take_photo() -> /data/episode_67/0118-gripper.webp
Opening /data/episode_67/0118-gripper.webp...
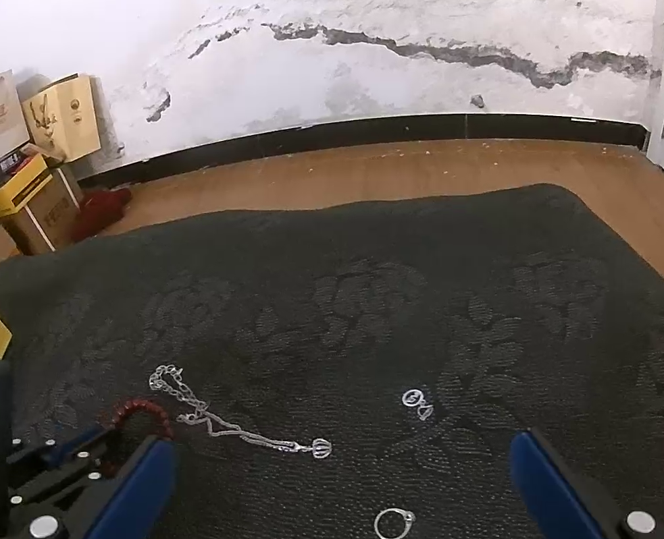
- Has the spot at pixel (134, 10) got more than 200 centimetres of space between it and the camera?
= no
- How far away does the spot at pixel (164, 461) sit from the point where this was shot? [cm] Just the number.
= 10.1
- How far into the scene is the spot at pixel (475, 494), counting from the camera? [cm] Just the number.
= 19.6
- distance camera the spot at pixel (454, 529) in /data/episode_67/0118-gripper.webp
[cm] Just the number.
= 18.3
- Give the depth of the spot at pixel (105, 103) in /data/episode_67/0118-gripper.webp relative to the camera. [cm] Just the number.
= 146.0
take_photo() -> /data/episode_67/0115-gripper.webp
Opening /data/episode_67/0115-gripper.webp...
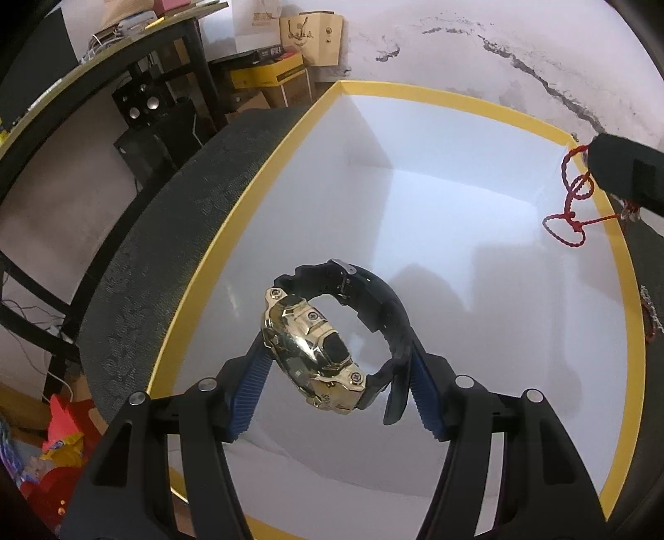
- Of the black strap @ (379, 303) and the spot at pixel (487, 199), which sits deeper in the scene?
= spot at pixel (487, 199)
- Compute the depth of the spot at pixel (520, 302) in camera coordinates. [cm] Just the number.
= 18.0
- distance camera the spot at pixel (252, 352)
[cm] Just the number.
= 9.4
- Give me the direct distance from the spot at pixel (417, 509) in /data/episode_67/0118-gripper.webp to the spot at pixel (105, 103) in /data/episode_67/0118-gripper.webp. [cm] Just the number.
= 182.3
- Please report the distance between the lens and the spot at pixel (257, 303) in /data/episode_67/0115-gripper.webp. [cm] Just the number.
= 15.7
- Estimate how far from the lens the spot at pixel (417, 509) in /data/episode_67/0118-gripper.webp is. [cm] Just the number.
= 19.6
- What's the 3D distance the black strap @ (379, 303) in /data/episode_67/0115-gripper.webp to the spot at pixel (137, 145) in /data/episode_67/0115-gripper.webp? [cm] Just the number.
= 106.2
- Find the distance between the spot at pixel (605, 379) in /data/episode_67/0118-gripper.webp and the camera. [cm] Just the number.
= 23.1
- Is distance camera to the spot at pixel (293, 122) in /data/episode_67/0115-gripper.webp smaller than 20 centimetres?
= no
